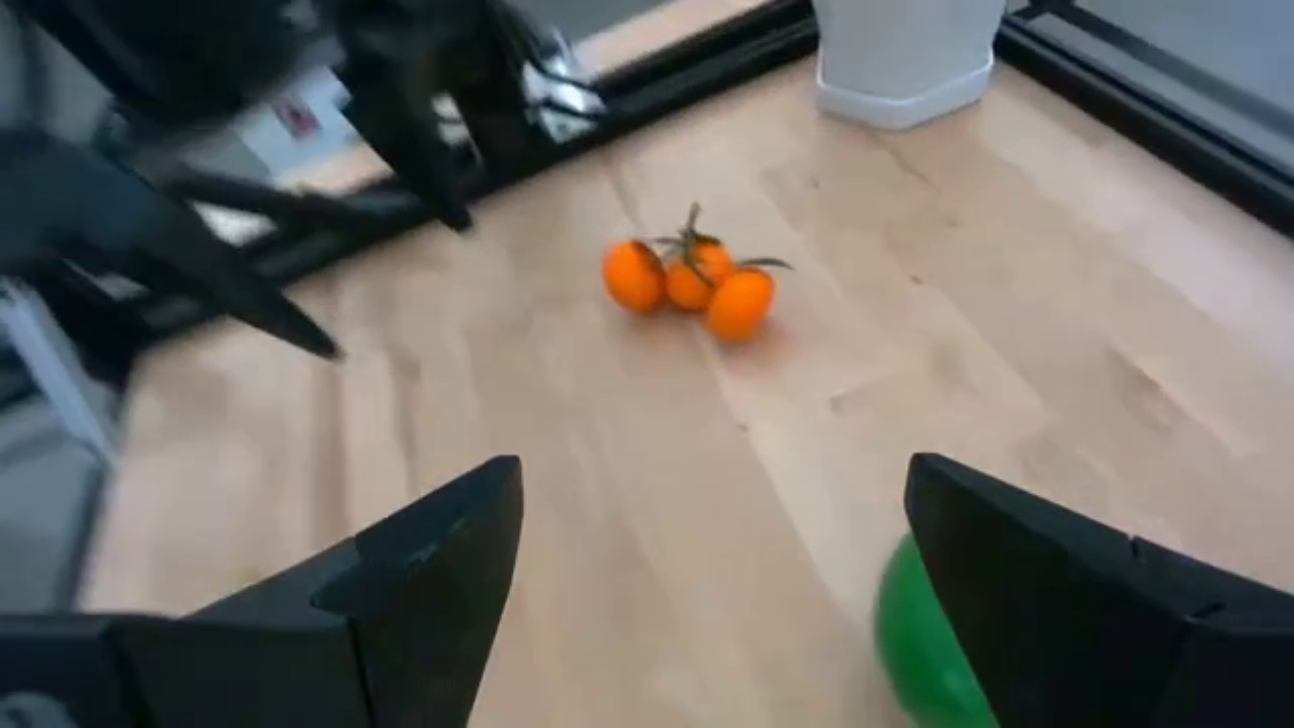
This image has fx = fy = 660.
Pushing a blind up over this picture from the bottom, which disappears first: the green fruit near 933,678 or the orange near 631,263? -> the green fruit
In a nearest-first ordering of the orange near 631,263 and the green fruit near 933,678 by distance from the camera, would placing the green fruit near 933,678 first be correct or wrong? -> correct
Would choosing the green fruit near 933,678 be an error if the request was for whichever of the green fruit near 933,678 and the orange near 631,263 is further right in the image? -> no
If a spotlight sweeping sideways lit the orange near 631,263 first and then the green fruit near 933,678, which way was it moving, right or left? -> right
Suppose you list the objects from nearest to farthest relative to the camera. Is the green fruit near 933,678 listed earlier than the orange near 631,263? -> yes
